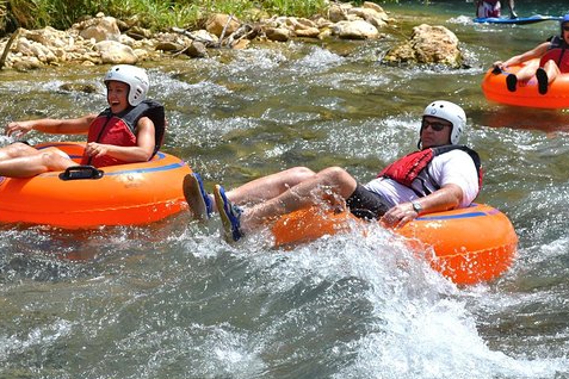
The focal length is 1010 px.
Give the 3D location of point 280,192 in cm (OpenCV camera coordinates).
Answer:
(-2, 2, 566)

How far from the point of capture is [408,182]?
5.73 metres

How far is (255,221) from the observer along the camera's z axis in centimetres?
550

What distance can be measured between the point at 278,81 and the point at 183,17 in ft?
10.0

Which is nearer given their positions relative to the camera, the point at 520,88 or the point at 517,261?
the point at 517,261

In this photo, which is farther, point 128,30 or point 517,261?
point 128,30

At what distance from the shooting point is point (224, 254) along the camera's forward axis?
559cm

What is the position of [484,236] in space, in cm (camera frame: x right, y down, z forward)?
(108, 26, 550)

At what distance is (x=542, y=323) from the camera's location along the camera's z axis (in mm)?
5029

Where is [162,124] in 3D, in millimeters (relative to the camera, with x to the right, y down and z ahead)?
(-824, -441, 6818)

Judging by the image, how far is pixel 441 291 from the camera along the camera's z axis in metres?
5.28

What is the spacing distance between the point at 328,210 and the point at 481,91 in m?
5.81

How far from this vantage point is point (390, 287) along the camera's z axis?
5.14 m

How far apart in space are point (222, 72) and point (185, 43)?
4.76 ft

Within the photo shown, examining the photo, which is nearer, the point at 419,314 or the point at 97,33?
the point at 419,314

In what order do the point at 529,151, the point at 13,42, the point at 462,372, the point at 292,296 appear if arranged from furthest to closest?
1. the point at 13,42
2. the point at 529,151
3. the point at 292,296
4. the point at 462,372

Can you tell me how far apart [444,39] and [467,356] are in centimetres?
826

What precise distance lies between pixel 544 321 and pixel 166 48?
26.9 ft

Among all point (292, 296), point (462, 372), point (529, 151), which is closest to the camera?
point (462, 372)

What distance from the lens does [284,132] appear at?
879 centimetres

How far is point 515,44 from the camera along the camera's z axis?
13.9 metres

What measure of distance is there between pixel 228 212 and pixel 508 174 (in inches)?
118

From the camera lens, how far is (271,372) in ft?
14.4
